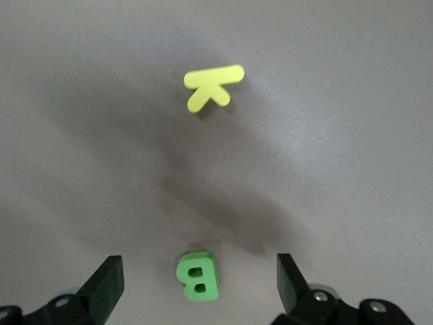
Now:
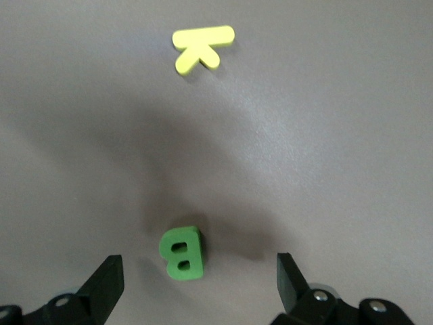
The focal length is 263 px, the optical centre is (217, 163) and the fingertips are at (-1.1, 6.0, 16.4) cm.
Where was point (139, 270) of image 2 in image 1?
[158, 290]
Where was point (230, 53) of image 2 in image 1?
[240, 90]
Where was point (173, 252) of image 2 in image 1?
[190, 276]
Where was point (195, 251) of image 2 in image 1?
[210, 275]
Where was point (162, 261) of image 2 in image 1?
[180, 283]
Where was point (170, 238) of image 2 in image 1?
[186, 263]
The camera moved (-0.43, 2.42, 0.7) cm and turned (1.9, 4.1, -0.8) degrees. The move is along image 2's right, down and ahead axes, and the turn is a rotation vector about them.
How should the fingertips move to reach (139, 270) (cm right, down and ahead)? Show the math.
Same point in image 1: (158, 290)
Lens distortion: small
Corrected for the turn = (158, 290) rotated by (-1.9, -4.1, 0.8) degrees = (135, 303)
Shift in y = 303 - 270 = 33 px
Pixels from centre = 303 - 163 = 140 px
Depth = (focal length * move down - pixels from centre * move ahead) / shift = (263 * 2.42 - 140 * 0.7) / 33 = (636.46 - 98) / 33 = 538.46 / 33 = 16.3 cm
Right of the camera = (x - centre x) * depth / focal length = (139 - 217) * 16.3 / 263 = -4.8 cm
Down from the camera = (y - centre y) * depth / focal length = (270 - 163) * 16.3 / 263 = 6.6 cm
From the fingertips = (right, down, depth) - fingertips = (-4.8, 6.6, 16.3) - (-1.1, 6.0, 16.4) = (-3.7, 0.6, -0.1) cm
Would the fingertips close on that exact spot? maybe
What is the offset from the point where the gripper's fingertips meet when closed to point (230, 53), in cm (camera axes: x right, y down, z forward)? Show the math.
Same point in image 1: (240, 90)
Lens distortion: small
Corrected for the turn = (240, 90) rotated by (-1.9, -4.1, 0.8) degrees = (222, 100)
Shift in y = 100 - 53 = 47 px
Pixels from centre = 100 - 163 = -63 px
Depth = (focal length * move down - pixels from centre * move ahead) / shift = (263 * 2.42 - (-63) * 0.7) / 47 = (636.46 - (-44.1)) / 47 = 680.56 / 47 = 14.5 cm
Right of the camera = (x - centre x) * depth / focal length = (230 - 217) * 14.5 / 263 = 0.7 cm
Down from the camera = (y - centre y) * depth / focal length = (53 - 163) * 14.5 / 263 = -6.1 cm
From the fingertips = (right, down, depth) - fingertips = (0.7, -6.1, 14.5) - (-1.1, 6.0, 16.4) = (1.8, -12.1, -1.9) cm
Would the fingertips close on that exact spot? no
